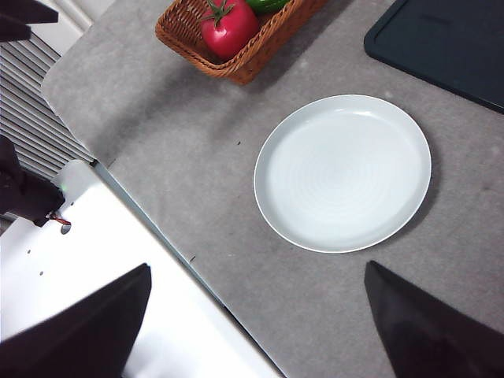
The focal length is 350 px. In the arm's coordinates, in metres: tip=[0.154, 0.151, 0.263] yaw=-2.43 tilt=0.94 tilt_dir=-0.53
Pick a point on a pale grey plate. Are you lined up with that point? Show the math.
Pale grey plate: pixel (344, 172)
Where the gripper would land if lowered straight down: (365, 342)
Error right in the picture: about 0.003 m
Error up in the picture: about 0.169 m
Picture right, in the arm's axes = (cos(yaw), sin(yaw)) = (cos(-2.43), sin(-2.43)) = (-0.757, -0.653)
Picture up, in the arm's axes = (-sin(yaw), cos(yaw)) = (0.653, -0.757)
Move = error right * picture right + error up * picture up = 0.003 * (-0.757, -0.653) + 0.169 * (0.653, -0.757) = (0.108, -0.130) m
Target = tip + move = (0.154, 0.151) + (0.108, -0.130) = (0.262, 0.021) m
Distance to move = sqrt(0.108^2 + (-0.130)^2) = 0.169 m
Lined up (within 0.02 m)? 0.169 >= 0.02, so no
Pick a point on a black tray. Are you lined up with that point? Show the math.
Black tray: pixel (441, 39)
Where the gripper would land if lowered straight down: (365, 342)
Error right in the picture: about 0.129 m
Error up in the picture: about 0.312 m
Picture right, in the arm's axes = (cos(yaw), sin(yaw)) = (cos(-2.43), sin(-2.43)) = (-0.757, -0.653)
Picture up, in the arm's axes = (-sin(yaw), cos(yaw)) = (0.653, -0.757)
Move = error right * picture right + error up * picture up = 0.129 * (-0.757, -0.653) + 0.312 * (0.653, -0.757) = (0.106, -0.320) m
Target = tip + move = (0.154, 0.151) + (0.106, -0.320) = (0.260, -0.169) m
Distance to move = sqrt(0.106^2 + (-0.320)^2) = 0.337 m
Lined up (within 0.02 m)? 0.337 >= 0.02, so no
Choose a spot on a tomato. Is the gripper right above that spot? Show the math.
Tomato: pixel (229, 28)
Where the gripper would land if lowered straight down: (365, 342)
Error right in the picture: about -0.106 m
Error up in the picture: about 0.361 m
Picture right, in the arm's axes = (cos(yaw), sin(yaw)) = (cos(-2.43), sin(-2.43)) = (-0.757, -0.653)
Picture up, in the arm's axes = (-sin(yaw), cos(yaw)) = (0.653, -0.757)
Move = error right * picture right + error up * picture up = -0.106 * (-0.757, -0.653) + 0.361 * (0.653, -0.757) = (0.316, -0.204) m
Target = tip + move = (0.154, 0.151) + (0.316, -0.204) = (0.470, -0.053) m
Distance to move = sqrt(0.316^2 + (-0.204)^2) = 0.376 m
Lined up (within 0.02 m)? 0.376 >= 0.02, so no
